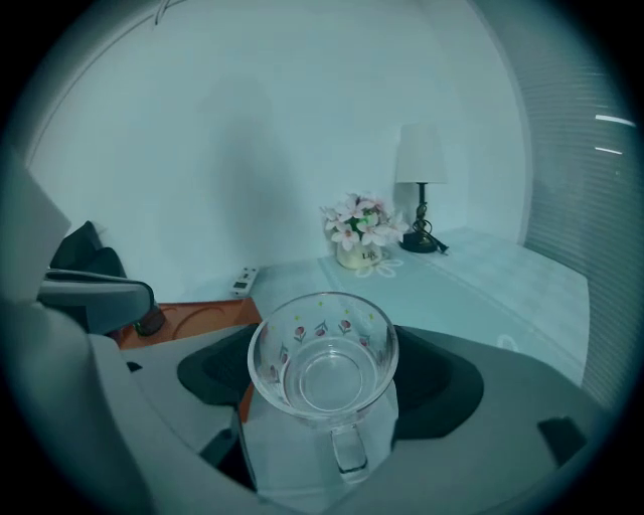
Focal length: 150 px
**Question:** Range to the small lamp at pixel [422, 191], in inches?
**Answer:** Around 15.6 in

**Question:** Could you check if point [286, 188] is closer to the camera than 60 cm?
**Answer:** Yes

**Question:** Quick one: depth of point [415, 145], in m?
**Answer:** Around 0.328 m

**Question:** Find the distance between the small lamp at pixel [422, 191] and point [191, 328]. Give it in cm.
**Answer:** Around 60.7 cm

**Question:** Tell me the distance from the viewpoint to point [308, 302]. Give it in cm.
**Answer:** Around 10.1 cm

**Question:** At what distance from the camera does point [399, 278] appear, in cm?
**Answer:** Around 32.3 cm

